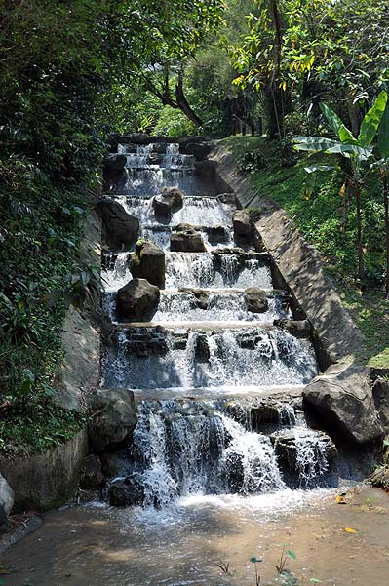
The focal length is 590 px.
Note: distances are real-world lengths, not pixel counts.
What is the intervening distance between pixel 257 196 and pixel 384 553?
44.8 feet

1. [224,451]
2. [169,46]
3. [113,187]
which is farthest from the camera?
[113,187]

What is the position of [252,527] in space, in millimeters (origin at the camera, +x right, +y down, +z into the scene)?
(659, 2634, 6625)

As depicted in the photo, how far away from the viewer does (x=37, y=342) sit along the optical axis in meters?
8.07

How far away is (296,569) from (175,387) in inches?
212

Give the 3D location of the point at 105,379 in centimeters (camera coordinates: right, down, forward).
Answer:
(-161, 158, 1069)

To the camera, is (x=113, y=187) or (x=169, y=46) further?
(x=113, y=187)

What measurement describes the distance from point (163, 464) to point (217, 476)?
0.79m

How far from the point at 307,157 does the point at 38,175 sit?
11.7m

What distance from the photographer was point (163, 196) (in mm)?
18422

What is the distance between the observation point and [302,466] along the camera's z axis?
27.2 feet

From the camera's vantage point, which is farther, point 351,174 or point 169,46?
point 351,174

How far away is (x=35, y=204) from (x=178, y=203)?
8647 millimetres

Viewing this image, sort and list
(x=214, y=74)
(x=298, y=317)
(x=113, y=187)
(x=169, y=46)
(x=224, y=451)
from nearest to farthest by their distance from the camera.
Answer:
(x=224, y=451) → (x=169, y=46) → (x=298, y=317) → (x=113, y=187) → (x=214, y=74)

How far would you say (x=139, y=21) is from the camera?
8969 millimetres

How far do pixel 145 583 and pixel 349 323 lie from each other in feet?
23.7

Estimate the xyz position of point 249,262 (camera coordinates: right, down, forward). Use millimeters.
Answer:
(1354, -749, 14594)

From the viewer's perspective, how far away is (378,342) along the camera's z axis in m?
10.5

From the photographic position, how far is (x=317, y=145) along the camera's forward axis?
1077 cm

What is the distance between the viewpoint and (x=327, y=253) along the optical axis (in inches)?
527

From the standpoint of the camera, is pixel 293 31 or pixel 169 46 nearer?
pixel 169 46

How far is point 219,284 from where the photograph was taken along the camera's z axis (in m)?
14.2

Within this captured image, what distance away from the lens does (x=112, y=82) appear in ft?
40.4
